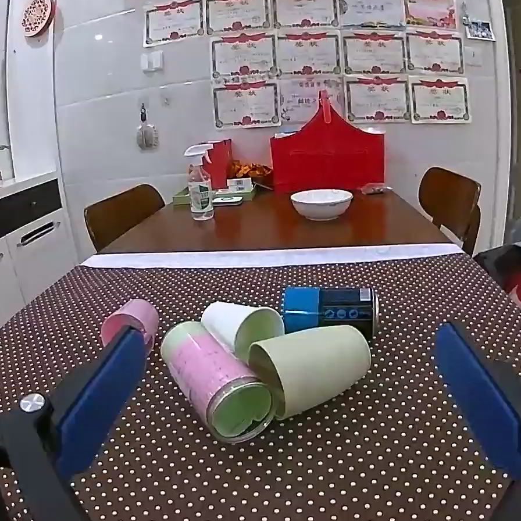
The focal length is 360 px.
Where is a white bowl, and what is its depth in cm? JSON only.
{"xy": [306, 205], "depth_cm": 93.8}
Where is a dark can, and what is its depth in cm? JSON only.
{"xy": [306, 307], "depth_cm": 41.6}
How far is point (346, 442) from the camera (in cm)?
28.0
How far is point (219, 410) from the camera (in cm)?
26.7
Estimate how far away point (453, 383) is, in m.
0.09
